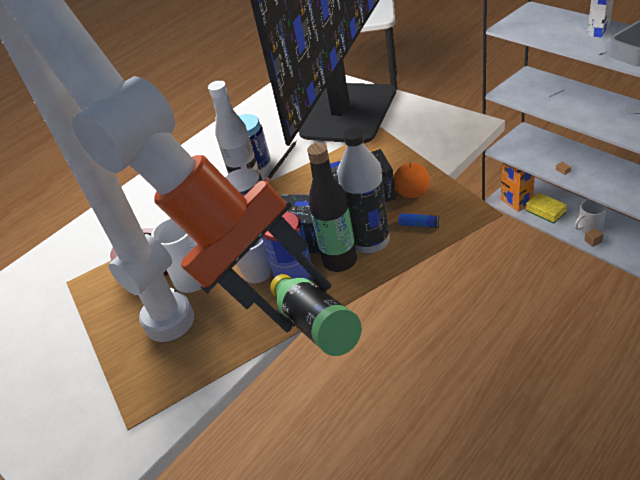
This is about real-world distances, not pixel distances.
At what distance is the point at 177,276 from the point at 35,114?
2.811 meters

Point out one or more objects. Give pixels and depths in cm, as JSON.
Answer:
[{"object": "monitor", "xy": [314, 59], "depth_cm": 120.3}, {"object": "bottle", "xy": [317, 314], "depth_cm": 66.7}]

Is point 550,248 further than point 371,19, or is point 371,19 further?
point 371,19

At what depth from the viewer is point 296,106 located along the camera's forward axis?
115.3 cm

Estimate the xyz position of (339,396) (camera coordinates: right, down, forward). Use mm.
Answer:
(57, 455, 1884)

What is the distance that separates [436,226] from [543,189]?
1.413 meters

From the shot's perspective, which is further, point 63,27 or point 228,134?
point 228,134

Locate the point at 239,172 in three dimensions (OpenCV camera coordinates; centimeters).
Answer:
(-14.2, -11.9, 114.4)

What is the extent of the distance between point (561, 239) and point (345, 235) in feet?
4.531

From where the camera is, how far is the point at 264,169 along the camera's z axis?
1331 mm

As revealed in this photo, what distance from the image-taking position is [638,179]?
2.002 m

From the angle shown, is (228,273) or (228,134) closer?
(228,273)

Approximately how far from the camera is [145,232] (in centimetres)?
116.5

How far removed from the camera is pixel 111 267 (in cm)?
94.8

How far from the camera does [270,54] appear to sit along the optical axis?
1.037 m

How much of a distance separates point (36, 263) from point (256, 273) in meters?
0.462

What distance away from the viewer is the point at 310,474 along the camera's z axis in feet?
5.657

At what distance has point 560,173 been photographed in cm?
208.1
